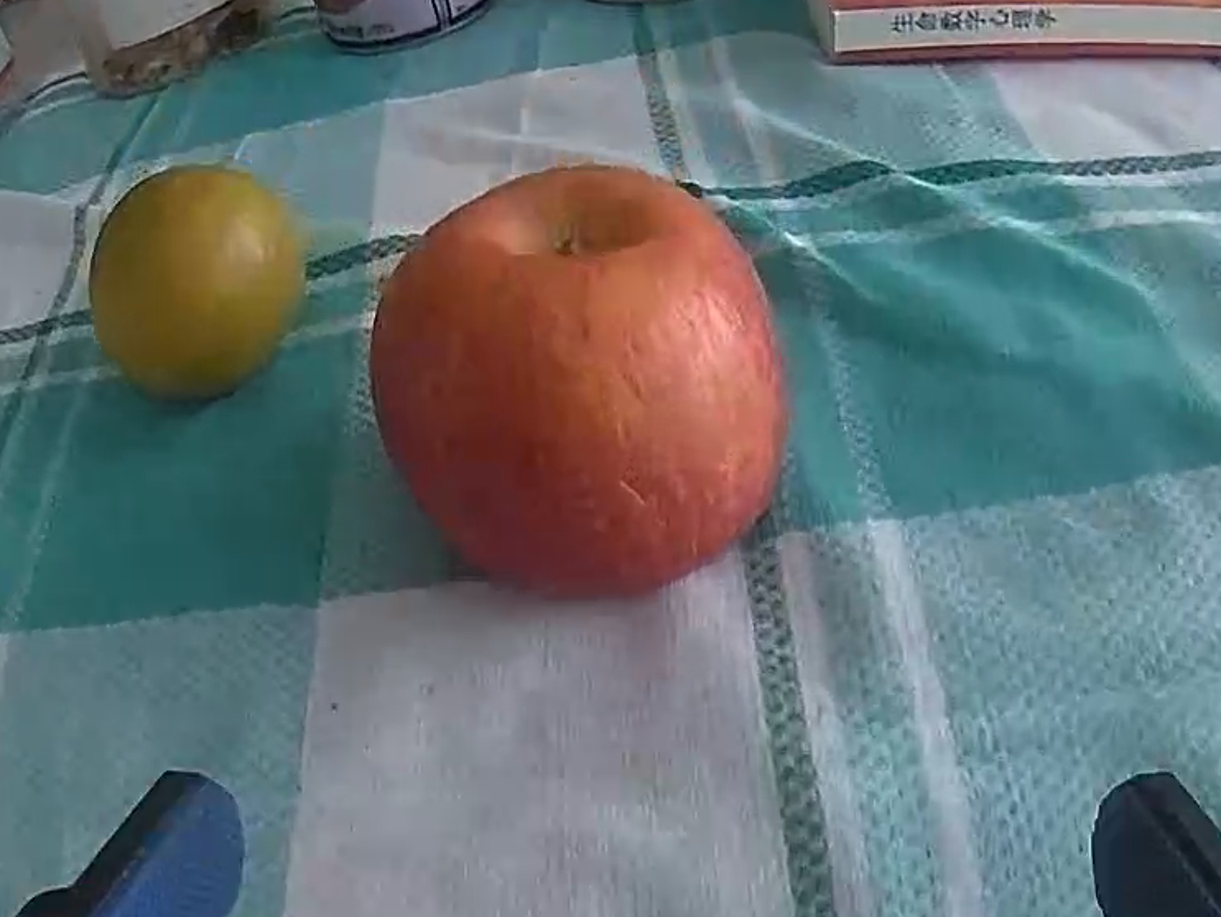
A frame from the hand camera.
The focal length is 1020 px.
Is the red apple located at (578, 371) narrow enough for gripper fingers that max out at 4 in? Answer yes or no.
yes
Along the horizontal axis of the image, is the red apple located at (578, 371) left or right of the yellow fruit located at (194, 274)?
right
